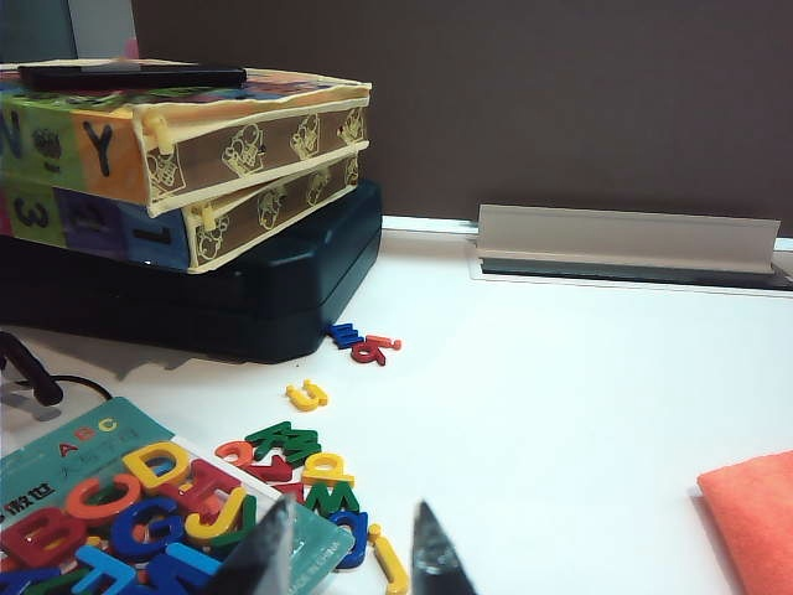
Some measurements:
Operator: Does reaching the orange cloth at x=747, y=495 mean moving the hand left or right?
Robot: Right
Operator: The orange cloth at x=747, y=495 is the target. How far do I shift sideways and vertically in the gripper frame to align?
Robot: Right by 19.5 cm / down by 16.6 cm
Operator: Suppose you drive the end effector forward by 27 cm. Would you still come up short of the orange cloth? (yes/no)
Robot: No
